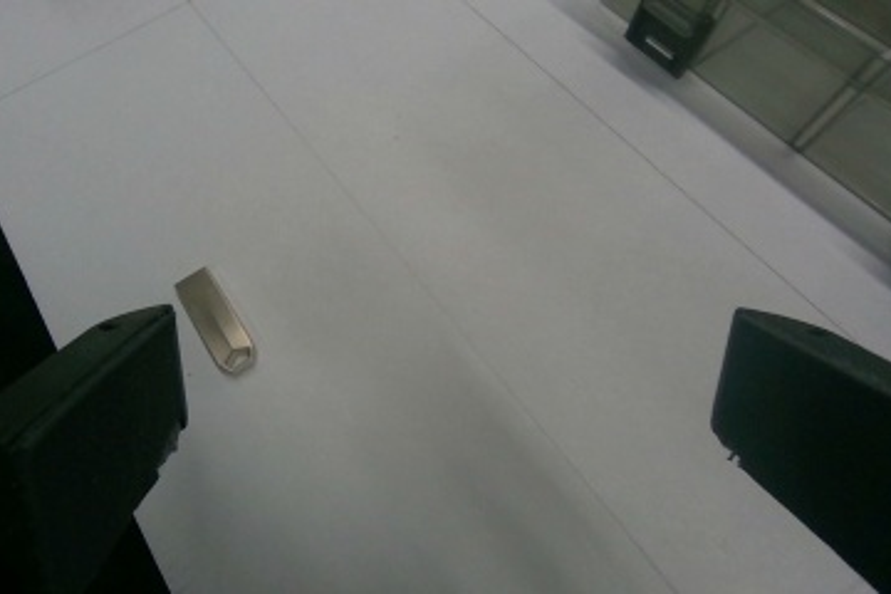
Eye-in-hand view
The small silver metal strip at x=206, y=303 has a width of 1.3 centimetres.
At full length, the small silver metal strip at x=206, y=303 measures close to 3.7 centimetres.
